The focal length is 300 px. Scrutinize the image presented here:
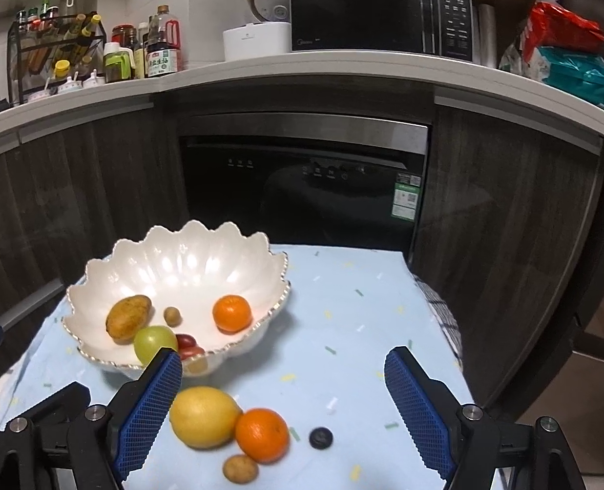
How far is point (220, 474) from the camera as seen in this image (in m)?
0.186

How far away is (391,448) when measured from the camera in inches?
8.20

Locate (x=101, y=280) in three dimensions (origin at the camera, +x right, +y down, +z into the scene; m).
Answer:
(-0.274, 0.044, 0.344)

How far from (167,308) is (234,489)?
224mm

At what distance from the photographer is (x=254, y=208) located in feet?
2.233

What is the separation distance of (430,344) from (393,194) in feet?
0.942

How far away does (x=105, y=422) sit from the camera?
2.31 inches

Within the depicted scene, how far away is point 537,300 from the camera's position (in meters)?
0.440

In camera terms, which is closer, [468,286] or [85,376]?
[85,376]

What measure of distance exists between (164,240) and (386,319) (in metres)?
0.337

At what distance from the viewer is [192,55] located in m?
0.733

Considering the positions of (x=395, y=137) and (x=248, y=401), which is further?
(x=395, y=137)

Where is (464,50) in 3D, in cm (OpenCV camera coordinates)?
(35.1, -42.1, 47.6)

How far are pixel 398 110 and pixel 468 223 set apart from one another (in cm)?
22.4

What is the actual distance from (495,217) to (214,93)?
0.610 m

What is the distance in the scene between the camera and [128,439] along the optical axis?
0.189 ft

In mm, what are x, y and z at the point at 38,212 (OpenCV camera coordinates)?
(-526, -79, 431)

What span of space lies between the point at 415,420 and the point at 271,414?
166 mm

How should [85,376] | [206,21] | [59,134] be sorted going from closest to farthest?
[85,376]
[59,134]
[206,21]

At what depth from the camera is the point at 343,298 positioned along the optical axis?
1.309 feet

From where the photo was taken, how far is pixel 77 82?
1.975ft

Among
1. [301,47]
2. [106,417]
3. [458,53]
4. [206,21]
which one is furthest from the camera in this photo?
[206,21]

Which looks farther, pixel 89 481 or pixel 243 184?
pixel 243 184
